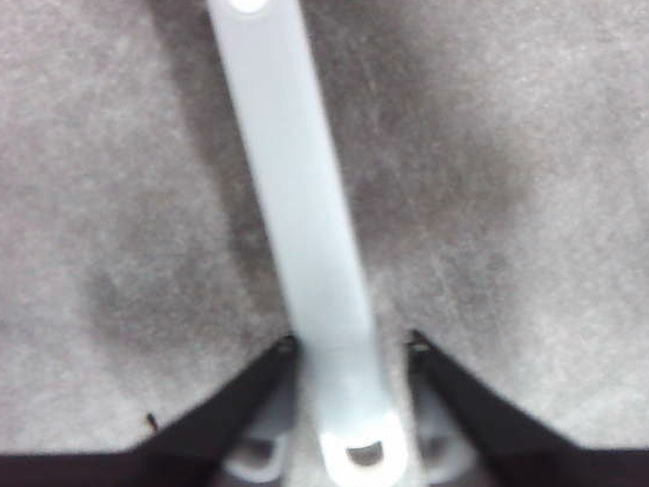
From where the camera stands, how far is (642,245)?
13.5 cm

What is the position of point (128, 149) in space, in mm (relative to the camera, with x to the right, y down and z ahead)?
(-48, -23, 133)

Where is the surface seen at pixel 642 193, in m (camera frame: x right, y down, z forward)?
(0.082, -0.013, 0.134)

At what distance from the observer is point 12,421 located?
0.452 feet

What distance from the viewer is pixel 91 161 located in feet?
0.438

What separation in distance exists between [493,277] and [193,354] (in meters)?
0.079

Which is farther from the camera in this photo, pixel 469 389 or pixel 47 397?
pixel 47 397

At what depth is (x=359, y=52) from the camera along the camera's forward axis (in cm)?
13.2

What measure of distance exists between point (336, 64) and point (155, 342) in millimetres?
83

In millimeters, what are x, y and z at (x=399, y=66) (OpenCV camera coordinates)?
(19, -44, 132)

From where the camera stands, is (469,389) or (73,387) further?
(73,387)

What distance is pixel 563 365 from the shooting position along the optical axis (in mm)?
138

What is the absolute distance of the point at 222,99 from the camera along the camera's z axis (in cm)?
13.2

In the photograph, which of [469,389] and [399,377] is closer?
[469,389]

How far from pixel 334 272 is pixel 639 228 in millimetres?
81

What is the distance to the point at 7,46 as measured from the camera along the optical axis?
0.432 feet

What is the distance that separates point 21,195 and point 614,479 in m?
0.135

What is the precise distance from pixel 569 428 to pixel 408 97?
9.6cm

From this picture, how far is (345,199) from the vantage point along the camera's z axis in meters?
0.134

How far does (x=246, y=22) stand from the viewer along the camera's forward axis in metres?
0.116

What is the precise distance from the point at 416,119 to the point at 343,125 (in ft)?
0.060
